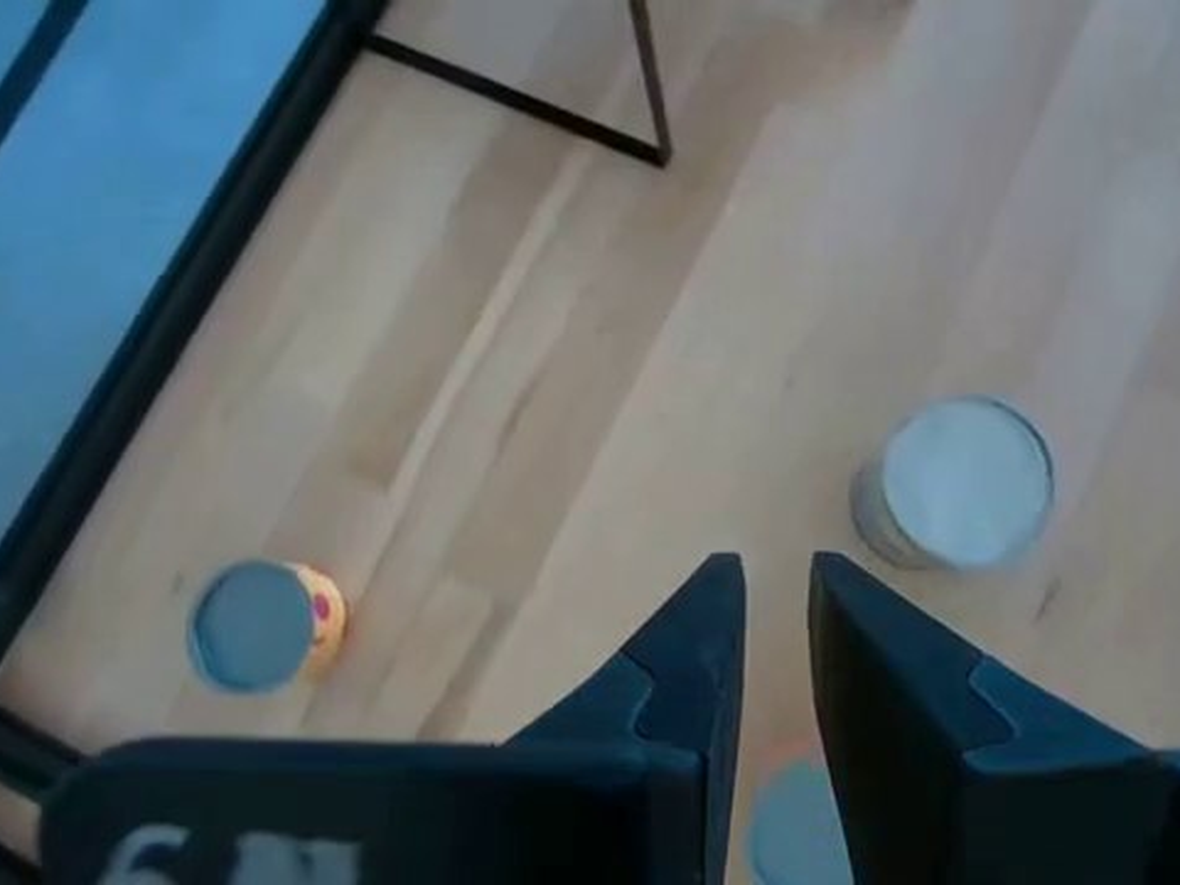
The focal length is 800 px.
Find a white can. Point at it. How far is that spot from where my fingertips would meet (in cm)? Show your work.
Where the fingertips would meet: at (770, 590), depth ≈ 11.0 cm
White can: at (955, 487), depth ≈ 31.4 cm
Forward = object depth − fingertip depth = 31.4 − 11.0 = 20.4 cm
Right of the fingertips ≈ 9.2 cm
Down from the fingertips ≈ -0.4 cm
Distance = √(forward² + right² + down²) = √(20.4² + 9.2² + (-0.4)²) = 22.4 cm
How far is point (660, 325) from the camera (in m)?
0.43
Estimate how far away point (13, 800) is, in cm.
39.8
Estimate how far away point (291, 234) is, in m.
0.46
